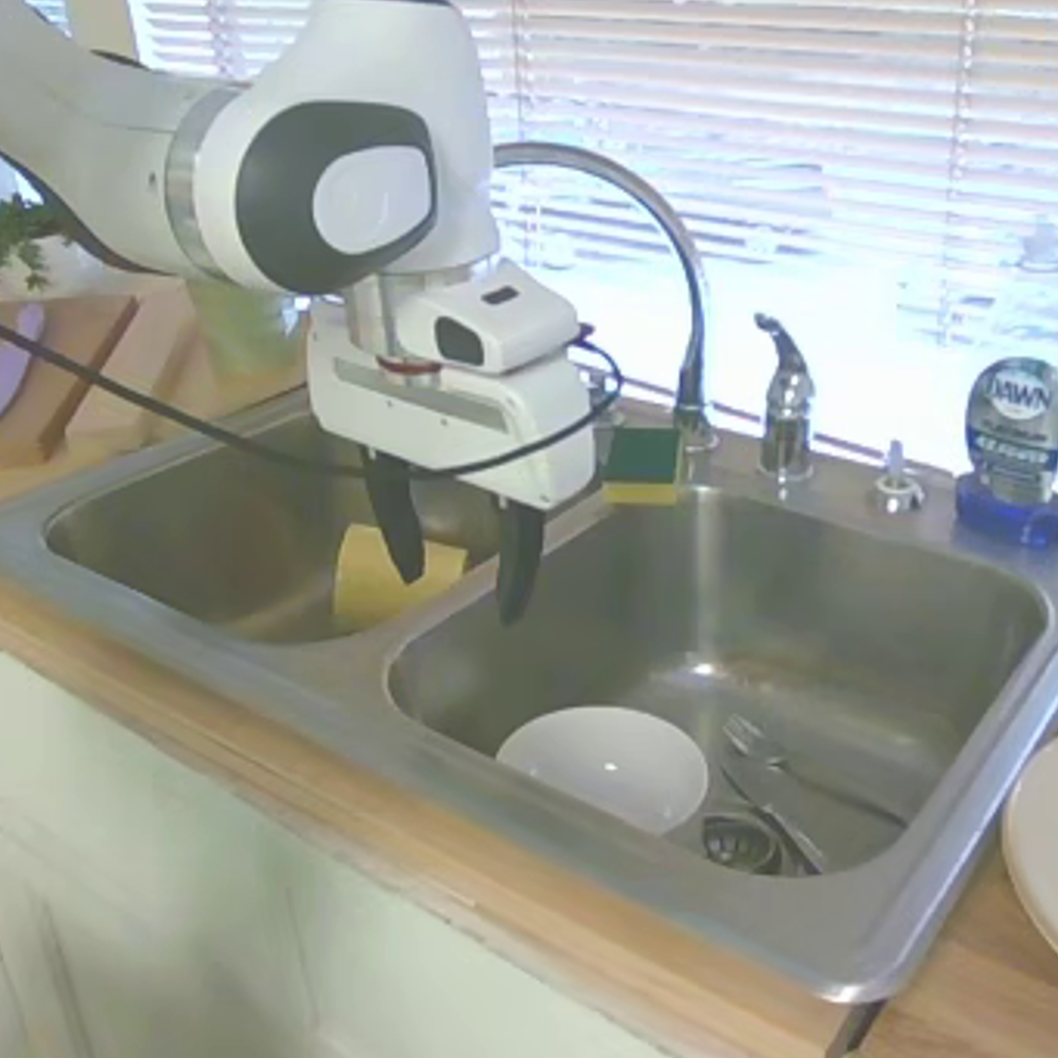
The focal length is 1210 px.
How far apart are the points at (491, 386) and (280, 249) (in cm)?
13.5
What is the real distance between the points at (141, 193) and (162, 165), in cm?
1.9
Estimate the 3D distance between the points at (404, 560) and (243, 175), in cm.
30.7
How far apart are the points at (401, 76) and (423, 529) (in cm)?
29.9
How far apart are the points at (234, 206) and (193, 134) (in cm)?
4.4
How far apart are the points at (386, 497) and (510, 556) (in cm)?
10.6
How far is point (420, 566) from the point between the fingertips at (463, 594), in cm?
4.0
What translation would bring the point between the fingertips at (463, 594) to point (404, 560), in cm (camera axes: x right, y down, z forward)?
-3.8, -2.0, 0.8
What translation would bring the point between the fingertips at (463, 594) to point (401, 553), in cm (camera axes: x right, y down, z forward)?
-4.0, -2.4, 0.7
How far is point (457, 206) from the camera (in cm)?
61.2
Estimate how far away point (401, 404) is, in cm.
68.9
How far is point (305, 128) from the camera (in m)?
0.52
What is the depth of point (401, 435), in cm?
69.9
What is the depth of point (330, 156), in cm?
52.1
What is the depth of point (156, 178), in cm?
54.1
